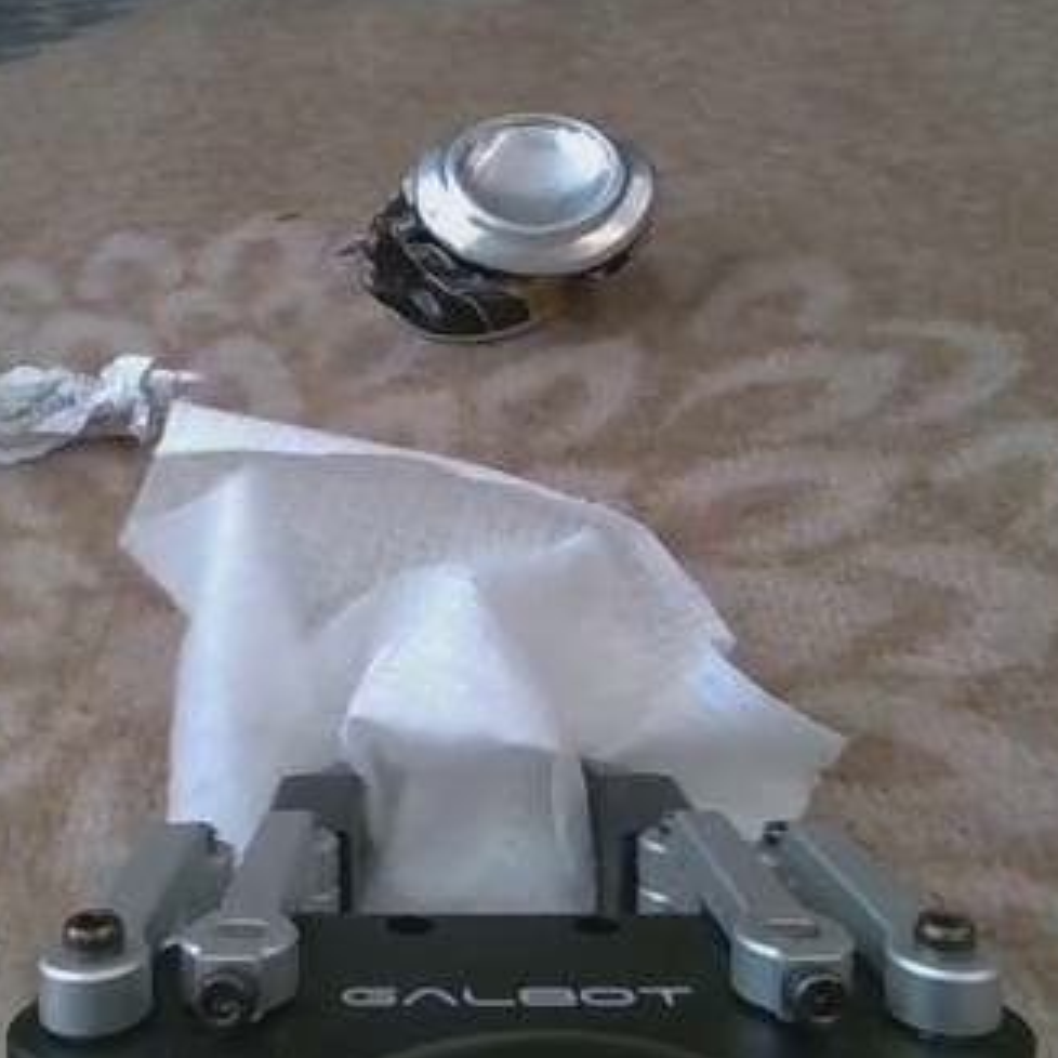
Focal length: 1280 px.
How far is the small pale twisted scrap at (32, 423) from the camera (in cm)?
33.8
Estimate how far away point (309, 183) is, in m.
0.459
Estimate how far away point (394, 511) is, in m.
0.233
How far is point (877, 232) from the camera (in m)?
0.385
